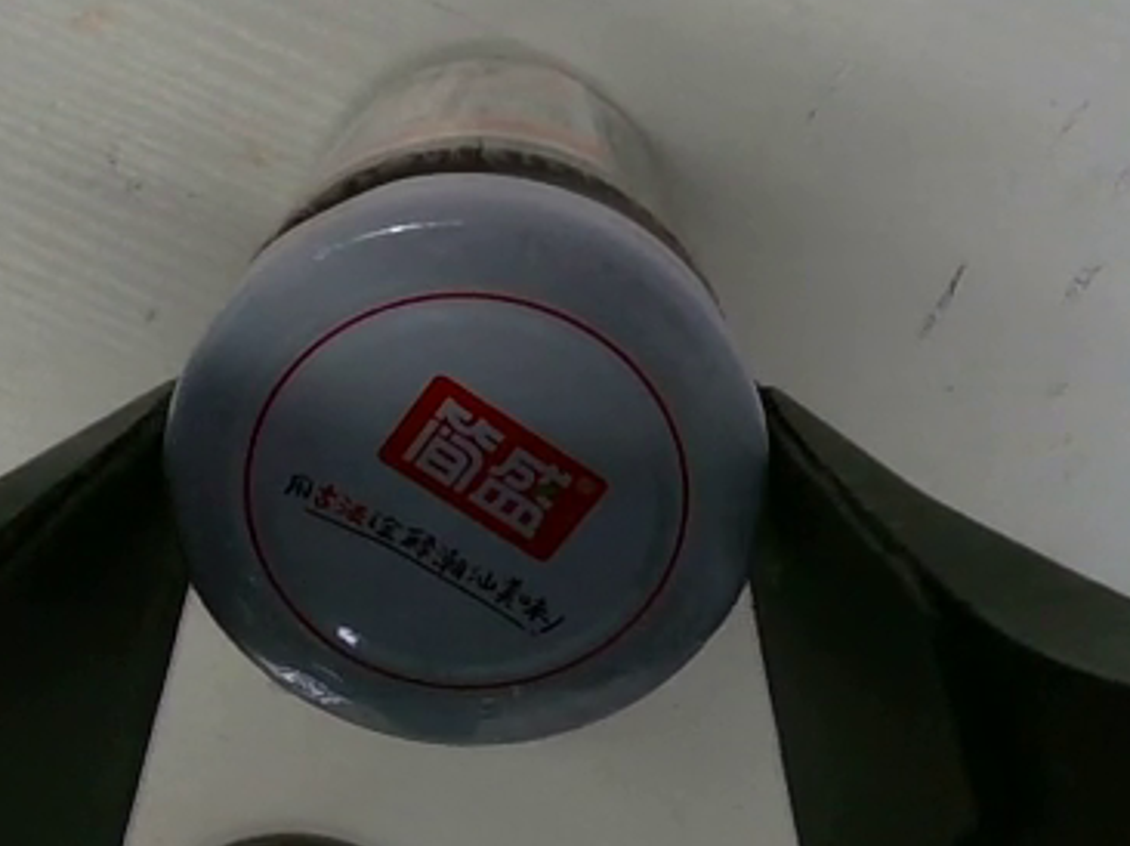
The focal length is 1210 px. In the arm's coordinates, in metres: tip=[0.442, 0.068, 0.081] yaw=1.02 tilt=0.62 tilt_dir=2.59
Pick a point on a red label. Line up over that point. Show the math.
Red label: at (455, 446)
Going straight down, the gripper lands at: (471, 412)
Error right in the image ≈ 0.000 m
Error up in the image ≈ 0.008 m (as if seen from straight overhead; perspective puts the point's pixel below the landing spot)
Image right, in the arm's axes = (cos(yaw), sin(yaw)) = (cos(1.02), sin(1.02)) = (0.523, 0.852)
Image up, in the arm's axes = (-sin(yaw), cos(yaw)) = (-0.852, 0.523)
Move = error right × image right + error up × image up = 0.000 × (0.523, 0.852) + 0.008 × (-0.852, 0.523) = (-0.007, 0.004) m
Goal = tip + move = (0.442, 0.068) + (-0.007, 0.004) = (0.435, 0.072) m
Distance to move = √((-0.007)² + 0.004²) = 0.008 m
Lined up before the move (within 0.02 m)? 0.008 < 0.02, so yes
